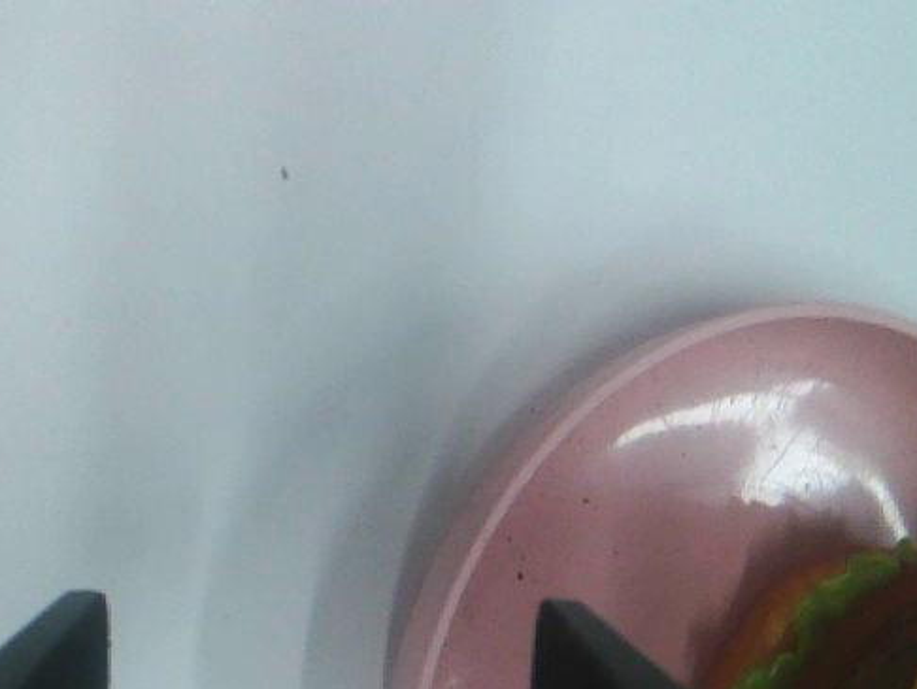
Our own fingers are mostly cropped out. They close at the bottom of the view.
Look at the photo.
Prompt: How far would the fingers have to move in a straight line to touch the burger at (840,657)? (Unit: cm) Reply in plain English.
Response: The burger at (840,657) sits 14.5 cm from the gripper's fingertips.

Prompt: For the round pink plate at (616,495), what's the left/right correction for the gripper? (Unit: cm) Reply in plain English.
Response: The lateral offset of the round pink plate at (616,495) from the gripper fingertips is 6.6 cm to the right.

Prompt: The round pink plate at (616,495): how far in front of the fingers, along the direction the hand points? (Unit: cm) Reply in plain English.
Response: Along where the gripper points, the separation between its tips and the round pink plate at (616,495) is 9.1 cm.

